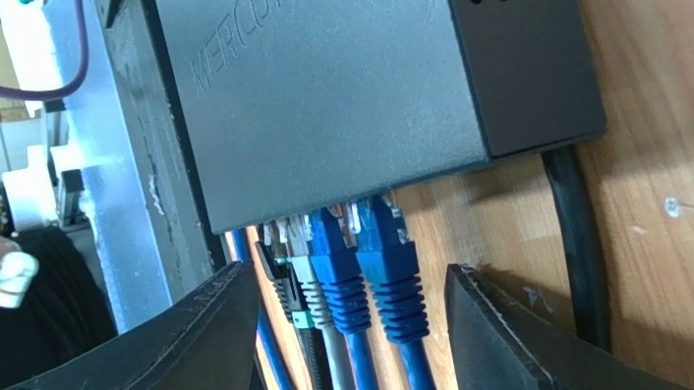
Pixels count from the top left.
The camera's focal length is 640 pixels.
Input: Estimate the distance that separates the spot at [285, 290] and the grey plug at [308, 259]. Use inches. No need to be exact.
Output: Close to 1in.
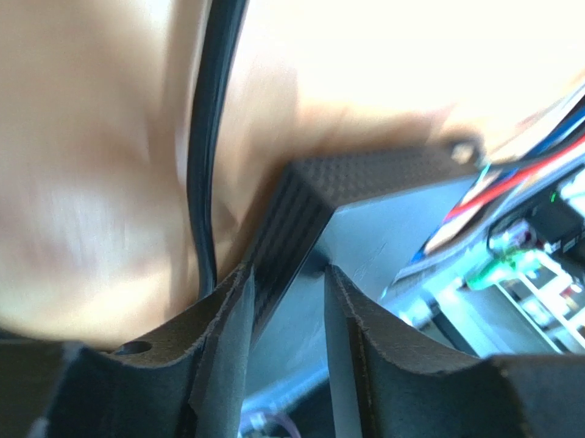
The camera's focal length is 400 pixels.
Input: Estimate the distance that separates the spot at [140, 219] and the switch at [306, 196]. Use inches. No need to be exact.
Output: Close to 2in.
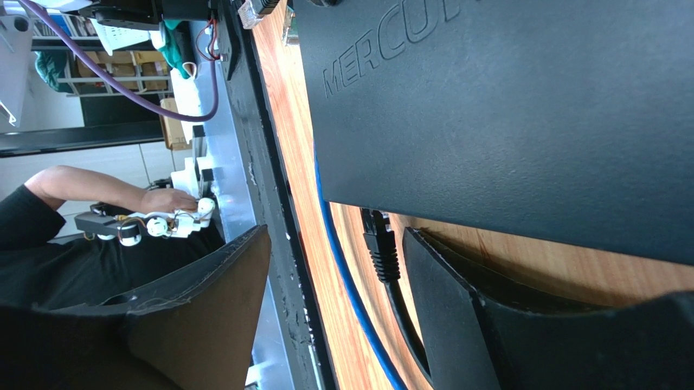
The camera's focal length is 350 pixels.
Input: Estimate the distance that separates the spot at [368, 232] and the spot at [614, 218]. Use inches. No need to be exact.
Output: Close to 4in.
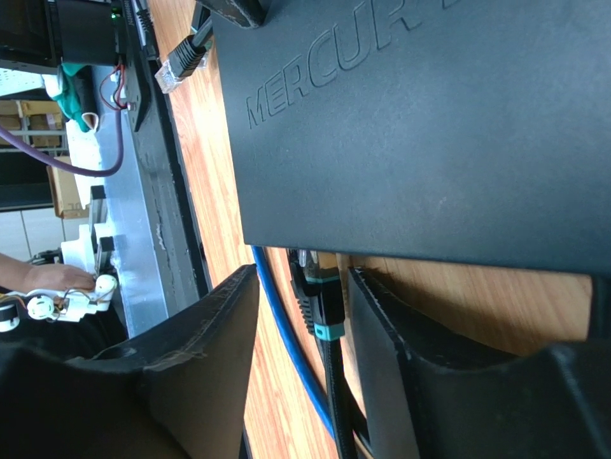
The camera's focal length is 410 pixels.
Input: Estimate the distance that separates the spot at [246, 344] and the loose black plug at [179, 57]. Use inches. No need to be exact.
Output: Close to 6in.
